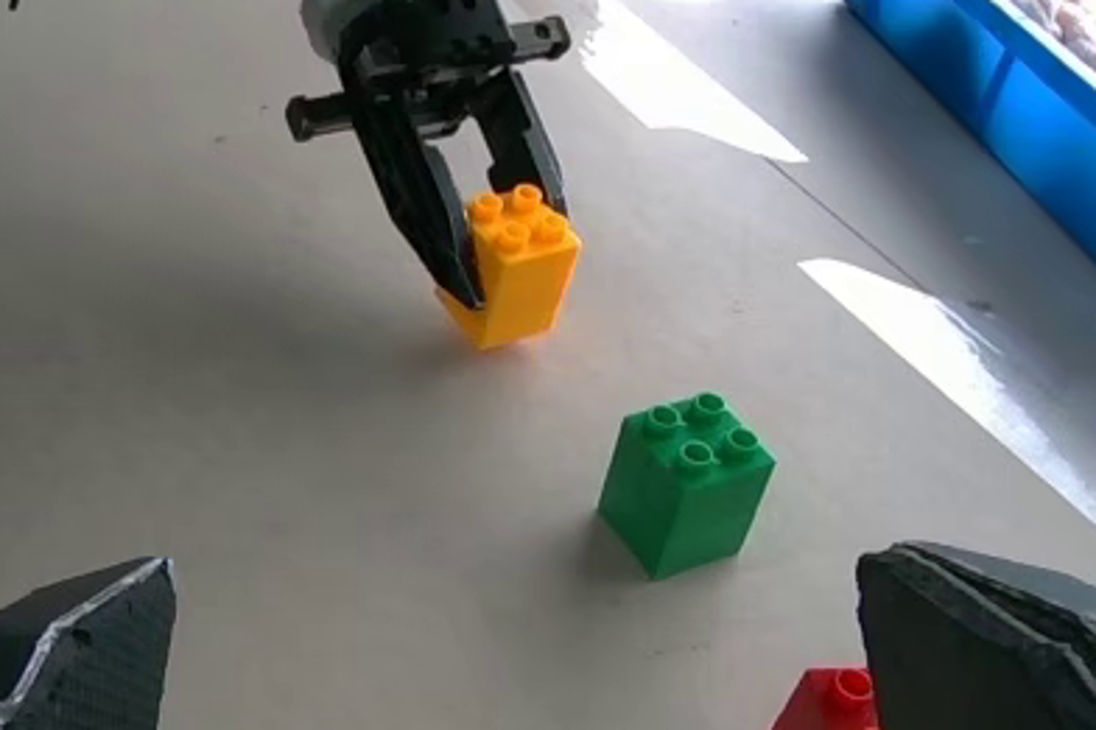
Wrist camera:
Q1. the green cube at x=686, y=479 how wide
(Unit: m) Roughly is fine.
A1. About 0.05 meters

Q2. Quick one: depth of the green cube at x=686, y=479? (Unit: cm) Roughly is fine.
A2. About 29 centimeters

